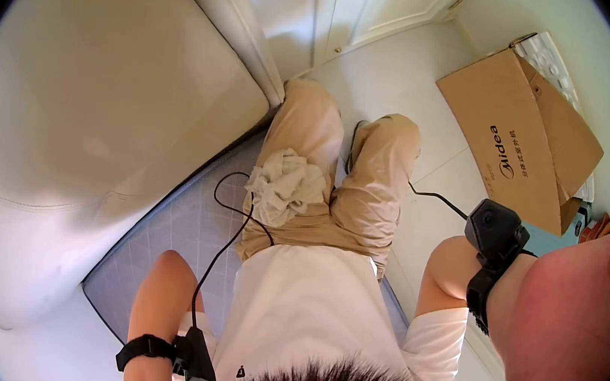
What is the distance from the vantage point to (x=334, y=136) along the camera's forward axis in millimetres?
532

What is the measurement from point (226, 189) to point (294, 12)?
544 mm

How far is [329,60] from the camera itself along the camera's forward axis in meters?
0.95

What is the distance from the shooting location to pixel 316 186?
522 millimetres

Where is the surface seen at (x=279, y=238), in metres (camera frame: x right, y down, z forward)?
(-0.061, 0.115, 0.541)

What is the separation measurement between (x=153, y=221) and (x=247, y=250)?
39.9cm

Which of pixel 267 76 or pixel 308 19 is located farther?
pixel 308 19

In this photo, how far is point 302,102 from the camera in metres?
0.48

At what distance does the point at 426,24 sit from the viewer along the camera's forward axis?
0.78 m

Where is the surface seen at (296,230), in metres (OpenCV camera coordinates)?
(-0.020, 0.095, 0.548)

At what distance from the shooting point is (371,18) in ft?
2.15

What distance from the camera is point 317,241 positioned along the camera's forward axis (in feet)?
1.80

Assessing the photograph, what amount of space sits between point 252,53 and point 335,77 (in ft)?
2.73

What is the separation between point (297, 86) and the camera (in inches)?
19.47

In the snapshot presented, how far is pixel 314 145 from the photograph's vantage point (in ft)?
1.68

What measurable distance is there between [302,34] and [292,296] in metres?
0.72

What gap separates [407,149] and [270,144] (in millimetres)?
330

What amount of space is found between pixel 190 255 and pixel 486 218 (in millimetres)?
806

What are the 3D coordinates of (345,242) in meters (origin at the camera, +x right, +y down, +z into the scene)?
(0.100, 0.129, 0.556)
